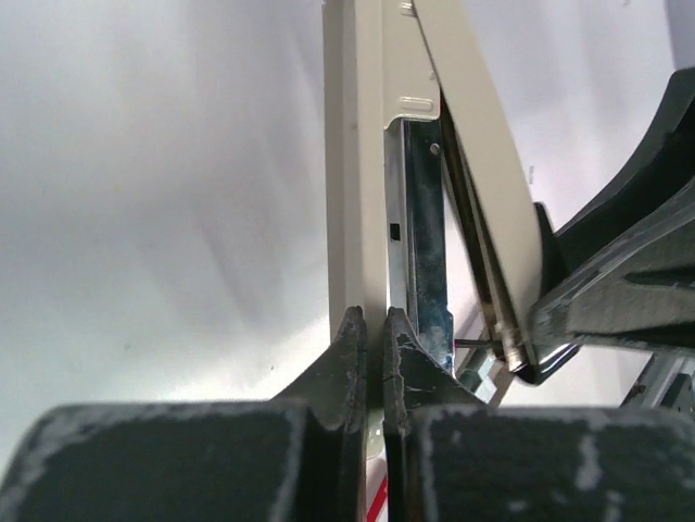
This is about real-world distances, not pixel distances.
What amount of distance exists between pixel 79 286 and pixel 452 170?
118 mm

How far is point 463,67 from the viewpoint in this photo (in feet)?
0.458

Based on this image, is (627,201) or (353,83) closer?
(353,83)

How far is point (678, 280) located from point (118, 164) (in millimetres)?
182

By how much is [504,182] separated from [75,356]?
0.141m

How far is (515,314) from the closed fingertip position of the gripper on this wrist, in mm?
46

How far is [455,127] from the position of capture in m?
0.139

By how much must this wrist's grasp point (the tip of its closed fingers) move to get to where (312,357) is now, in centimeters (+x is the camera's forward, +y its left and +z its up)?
(4.4, 2.4, -2.1)

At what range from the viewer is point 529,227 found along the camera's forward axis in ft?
0.501

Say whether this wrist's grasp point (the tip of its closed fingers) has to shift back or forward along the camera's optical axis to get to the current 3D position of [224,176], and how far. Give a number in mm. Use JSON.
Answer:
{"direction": "forward", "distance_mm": 25}

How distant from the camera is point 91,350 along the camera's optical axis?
14.6 centimetres

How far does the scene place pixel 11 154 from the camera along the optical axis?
137mm

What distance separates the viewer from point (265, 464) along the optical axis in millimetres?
32

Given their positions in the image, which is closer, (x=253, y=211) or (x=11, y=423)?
(x=11, y=423)

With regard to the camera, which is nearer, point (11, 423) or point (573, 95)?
point (11, 423)

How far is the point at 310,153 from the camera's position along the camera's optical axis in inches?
7.77

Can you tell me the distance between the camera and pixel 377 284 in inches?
5.11

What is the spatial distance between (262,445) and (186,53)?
167 mm

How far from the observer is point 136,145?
15.7 cm

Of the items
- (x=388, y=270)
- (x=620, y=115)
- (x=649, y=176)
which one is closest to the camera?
(x=388, y=270)

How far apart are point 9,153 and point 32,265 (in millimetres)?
31

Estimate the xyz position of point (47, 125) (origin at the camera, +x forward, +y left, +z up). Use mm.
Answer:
(142, 87, 39)

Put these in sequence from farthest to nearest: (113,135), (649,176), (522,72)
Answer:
(522,72), (649,176), (113,135)

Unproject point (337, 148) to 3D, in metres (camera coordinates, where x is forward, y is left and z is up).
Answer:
(0.149, 0.003, 0.035)

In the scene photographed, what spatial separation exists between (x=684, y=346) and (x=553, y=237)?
5.5 centimetres

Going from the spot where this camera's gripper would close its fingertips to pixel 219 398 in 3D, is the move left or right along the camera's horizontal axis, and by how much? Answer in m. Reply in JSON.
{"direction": "left", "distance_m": 0.055}

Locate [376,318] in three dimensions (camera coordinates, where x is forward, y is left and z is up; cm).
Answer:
(12.8, -0.8, -1.6)
